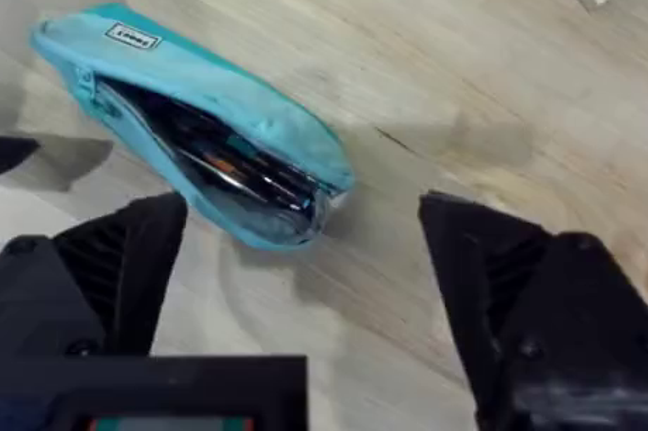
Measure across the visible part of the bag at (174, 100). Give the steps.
Actual span ≈ 22.8 cm
Edge pixels: (64, 15), (325, 216)
Apparent span = √((325 − 64)² + (216 − 15)²) = 329 px
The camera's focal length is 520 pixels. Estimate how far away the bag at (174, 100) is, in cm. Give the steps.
Distance = focal length × actual span ÷ apparent span = 520 × 22.8 ÷ 329 = 36.0 cm
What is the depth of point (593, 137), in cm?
38.3
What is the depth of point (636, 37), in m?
0.38
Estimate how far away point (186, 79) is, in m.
0.31
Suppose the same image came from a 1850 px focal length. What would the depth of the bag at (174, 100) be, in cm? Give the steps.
Distance = focal length × actual span ÷ apparent span = 1850 × 22.8 ÷ 329 = 128.2 cm
